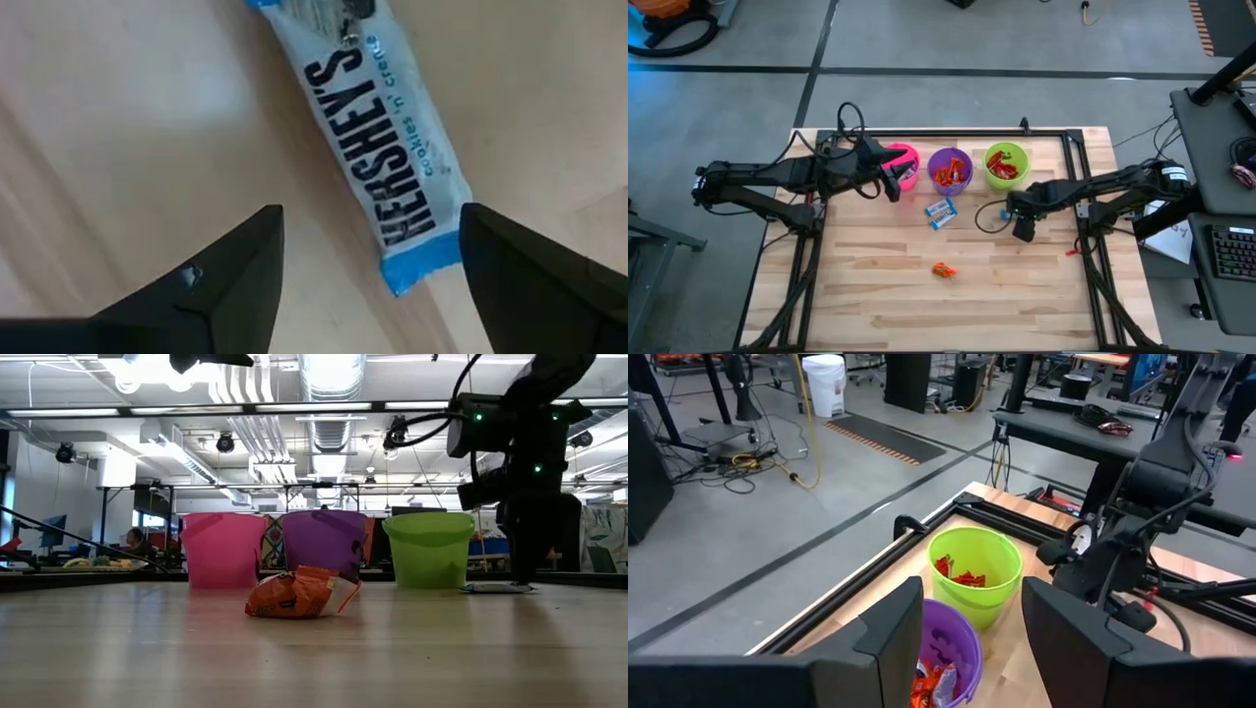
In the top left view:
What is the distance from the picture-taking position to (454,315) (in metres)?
0.132

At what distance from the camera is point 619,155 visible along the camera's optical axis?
122 millimetres

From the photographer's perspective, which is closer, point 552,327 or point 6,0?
point 552,327

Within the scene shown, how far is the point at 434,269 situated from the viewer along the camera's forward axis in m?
0.120

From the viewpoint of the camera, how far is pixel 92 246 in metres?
0.125

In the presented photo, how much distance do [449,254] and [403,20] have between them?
6.4 centimetres

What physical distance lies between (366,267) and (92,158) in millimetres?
80

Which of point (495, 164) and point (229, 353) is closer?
point (229, 353)

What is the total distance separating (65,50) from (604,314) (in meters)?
0.127

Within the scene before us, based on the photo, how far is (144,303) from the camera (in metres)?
0.063

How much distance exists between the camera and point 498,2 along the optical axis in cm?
11.2

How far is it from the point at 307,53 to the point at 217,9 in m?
0.027

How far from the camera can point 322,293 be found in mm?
130

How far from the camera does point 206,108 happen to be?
11.7 centimetres

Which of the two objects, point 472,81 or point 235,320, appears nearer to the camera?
point 235,320

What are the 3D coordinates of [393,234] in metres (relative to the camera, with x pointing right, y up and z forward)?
(0.021, -0.015, 0.118)

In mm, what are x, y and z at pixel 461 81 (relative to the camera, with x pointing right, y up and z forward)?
(40, 26, 117)

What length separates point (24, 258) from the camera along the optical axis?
0.126 meters

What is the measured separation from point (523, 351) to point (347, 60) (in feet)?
0.235

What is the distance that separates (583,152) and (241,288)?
10.6 cm

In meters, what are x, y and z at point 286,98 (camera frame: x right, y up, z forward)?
(-0.007, 0.021, 0.117)
